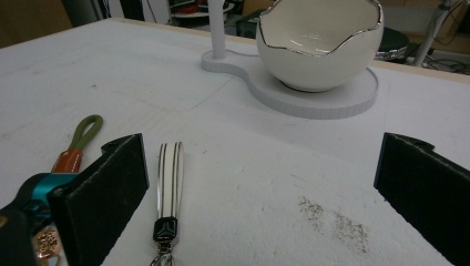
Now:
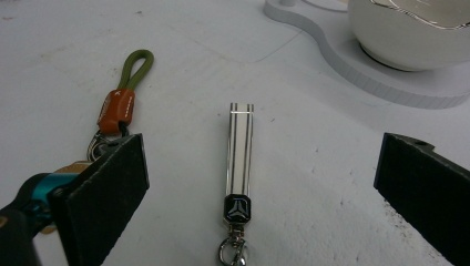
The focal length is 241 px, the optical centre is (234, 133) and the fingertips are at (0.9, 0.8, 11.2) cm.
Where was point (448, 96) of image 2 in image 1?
[350, 106]
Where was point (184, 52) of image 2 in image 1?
[130, 111]
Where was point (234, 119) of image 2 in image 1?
[163, 156]
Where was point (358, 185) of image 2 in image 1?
[277, 192]
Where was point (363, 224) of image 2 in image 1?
[280, 223]
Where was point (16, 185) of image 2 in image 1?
out of view
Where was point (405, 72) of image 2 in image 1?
[317, 93]
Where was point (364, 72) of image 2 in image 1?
[281, 99]
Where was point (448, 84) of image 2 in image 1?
[350, 95]
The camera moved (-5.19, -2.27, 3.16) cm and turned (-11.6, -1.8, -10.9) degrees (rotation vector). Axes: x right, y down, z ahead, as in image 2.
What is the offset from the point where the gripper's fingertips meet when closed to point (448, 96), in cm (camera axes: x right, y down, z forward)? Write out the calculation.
Match in image 1: (350, 106)
Lens distortion: small
Corrected for the turn = (350, 106) rotated by (11.6, 1.8, 10.9) degrees = (372, 79)
Disparity in x = 372 - 448 = -76 px
Pixels from centre = 372 - 234 = 138 px
Depth = (focal length * move right - pixels from centre * move ahead) / disparity = (241 * (-5.19) - 138 * 3.16) / (-76) = (-1250.79 - 436.08) / (-76) = -1686.87 / (-76) = 22.2 cm
Right of the camera: about 19.9 cm
Down from the camera: about -3.4 cm
From the fingertips = (right, down, depth) - fingertips = (19.9, -3.4, 22.2) - (0.9, 0.8, 11.2) = (19.0, -4.2, 11.0) cm
Would closing now pinch that exact spot? no
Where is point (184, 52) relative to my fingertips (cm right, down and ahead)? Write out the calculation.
Match in image 1: (130, 111)
Lens distortion: small
Corrected for the turn = (130, 111) rotated by (11.6, 1.8, 10.9) degrees = (145, 41)
Disparity in x = 145 - 184 = -39 px
Pixels from centre = 145 - 234 = -89 px
Depth = (focal length * move right - pixels from centre * move ahead) / disparity = (241 * (-5.19) - (-89) * 3.16) / (-39) = (-1250.79 - (-281.24)) / (-39) = -969.55 / (-39) = 24.9 cm
Right of the camera = (x - centre x) * depth / focal length = (184 - 234) * 24.9 / 241 = -5.2 cm
Down from the camera = (y - centre y) * depth / focal length = (52 - 133) * 24.9 / 241 = -8.4 cm
From the fingertips = (right, down, depth) - fingertips = (-5.2, -8.4, 24.9) - (0.9, 0.8, 11.2) = (-6.1, -9.2, 13.7) cm
Would closing now pinch that exact spot? no
